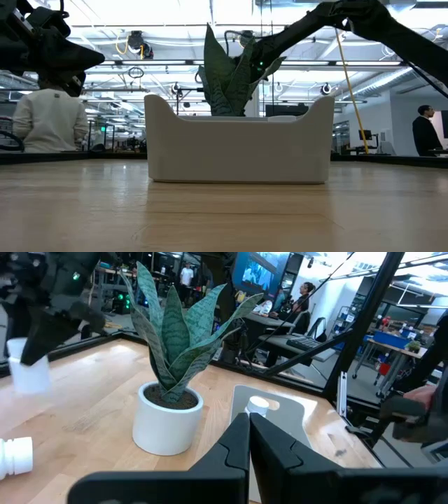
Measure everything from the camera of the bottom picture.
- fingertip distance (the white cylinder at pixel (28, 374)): 0.345 metres.
